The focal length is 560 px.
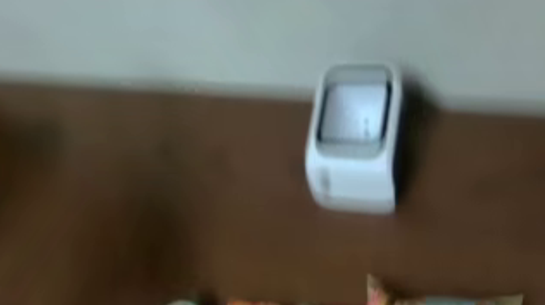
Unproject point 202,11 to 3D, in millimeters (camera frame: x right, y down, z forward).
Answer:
(-78, -161, 652)

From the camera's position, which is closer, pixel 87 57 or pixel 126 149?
pixel 126 149

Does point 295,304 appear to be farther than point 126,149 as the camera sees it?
No

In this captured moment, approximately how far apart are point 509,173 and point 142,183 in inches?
16.74

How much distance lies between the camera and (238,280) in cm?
56.2

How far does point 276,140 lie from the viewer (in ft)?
2.179

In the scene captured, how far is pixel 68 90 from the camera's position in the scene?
0.890 metres

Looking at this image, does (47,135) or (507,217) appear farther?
(47,135)

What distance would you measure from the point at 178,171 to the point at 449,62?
0.340 metres

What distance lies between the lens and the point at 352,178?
20.86 inches

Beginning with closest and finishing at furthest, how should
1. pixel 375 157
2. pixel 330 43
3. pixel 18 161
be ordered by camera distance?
pixel 375 157 → pixel 330 43 → pixel 18 161

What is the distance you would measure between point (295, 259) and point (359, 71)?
198mm

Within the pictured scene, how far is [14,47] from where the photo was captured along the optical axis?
888 mm

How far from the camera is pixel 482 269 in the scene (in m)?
0.480

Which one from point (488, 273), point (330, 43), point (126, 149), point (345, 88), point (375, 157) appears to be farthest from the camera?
point (126, 149)

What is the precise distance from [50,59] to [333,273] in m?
0.583

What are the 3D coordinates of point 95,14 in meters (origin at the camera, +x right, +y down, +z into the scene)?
(-0.224, -0.176, 0.737)

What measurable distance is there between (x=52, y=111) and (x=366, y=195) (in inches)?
21.37

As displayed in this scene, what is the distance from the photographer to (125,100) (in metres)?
0.819

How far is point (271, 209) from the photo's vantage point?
1.980 feet

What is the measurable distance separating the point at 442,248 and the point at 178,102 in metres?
0.420

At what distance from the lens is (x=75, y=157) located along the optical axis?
77.7 cm

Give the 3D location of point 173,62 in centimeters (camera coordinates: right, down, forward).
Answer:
(-13.0, -11.8, 75.7)
